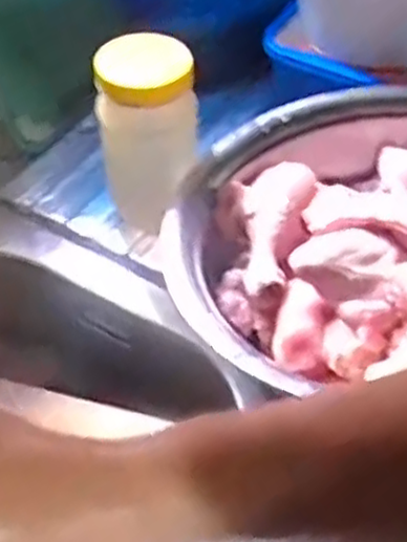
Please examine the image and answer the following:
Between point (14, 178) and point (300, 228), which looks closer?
point (300, 228)

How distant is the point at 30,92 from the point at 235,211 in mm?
270

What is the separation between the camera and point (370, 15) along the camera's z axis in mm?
690

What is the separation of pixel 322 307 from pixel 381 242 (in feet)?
0.19

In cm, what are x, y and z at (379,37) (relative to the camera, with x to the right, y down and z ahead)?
(16.8, -22.3, 70.1)

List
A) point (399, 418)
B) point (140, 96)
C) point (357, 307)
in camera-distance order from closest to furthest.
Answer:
point (399, 418) → point (357, 307) → point (140, 96)

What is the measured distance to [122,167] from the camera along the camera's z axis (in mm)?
607

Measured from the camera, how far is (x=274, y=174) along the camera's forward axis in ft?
1.92

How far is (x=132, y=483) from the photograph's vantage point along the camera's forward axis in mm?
225

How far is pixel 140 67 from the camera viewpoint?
54.9 cm

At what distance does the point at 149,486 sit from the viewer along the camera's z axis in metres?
0.23

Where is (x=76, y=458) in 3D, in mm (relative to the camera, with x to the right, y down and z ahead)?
(-37, 55, 226)

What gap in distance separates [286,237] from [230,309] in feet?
0.22

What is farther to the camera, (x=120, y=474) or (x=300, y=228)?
(x=300, y=228)

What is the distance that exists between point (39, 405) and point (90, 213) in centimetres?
18.0

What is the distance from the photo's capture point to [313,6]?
2.310 feet

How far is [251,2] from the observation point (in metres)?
0.81

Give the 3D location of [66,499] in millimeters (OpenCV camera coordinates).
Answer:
(-39, 65, 218)

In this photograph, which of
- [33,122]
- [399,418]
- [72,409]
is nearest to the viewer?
[399,418]

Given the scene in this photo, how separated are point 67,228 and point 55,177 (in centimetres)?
7.6

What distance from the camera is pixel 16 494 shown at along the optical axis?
217mm

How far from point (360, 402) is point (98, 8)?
59.2 centimetres

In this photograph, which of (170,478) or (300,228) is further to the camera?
(300,228)
